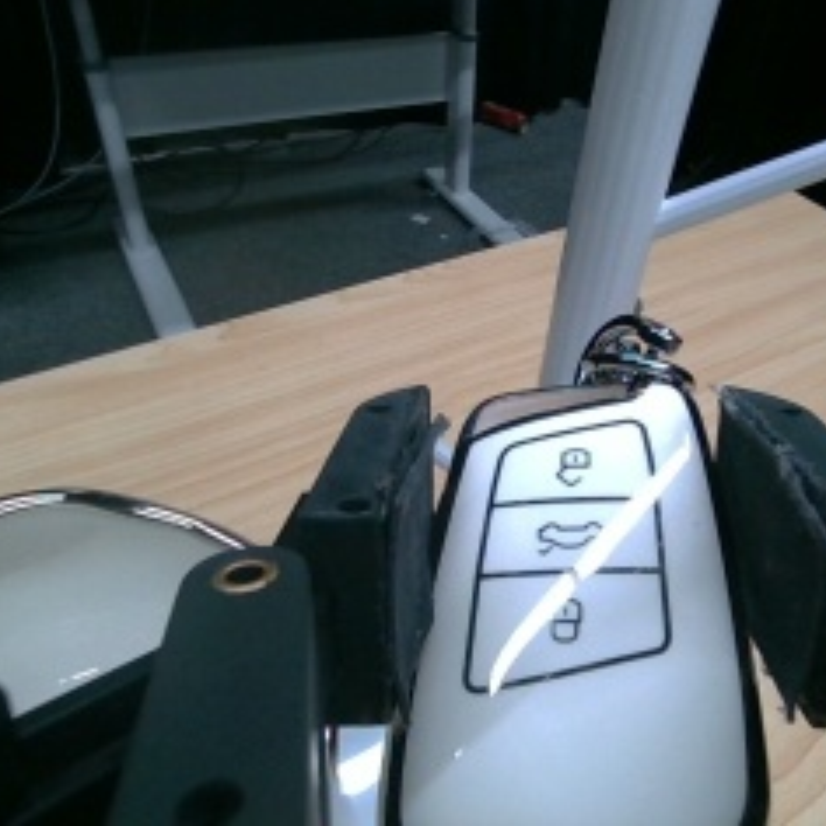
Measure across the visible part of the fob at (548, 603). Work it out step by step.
Actual size ≈ 3.4 cm
Edge pixels: (435, 603), (726, 603)
Apparent size = 726 - 435 = 291 px
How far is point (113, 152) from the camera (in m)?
1.463
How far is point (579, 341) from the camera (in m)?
0.186
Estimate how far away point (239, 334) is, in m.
0.427
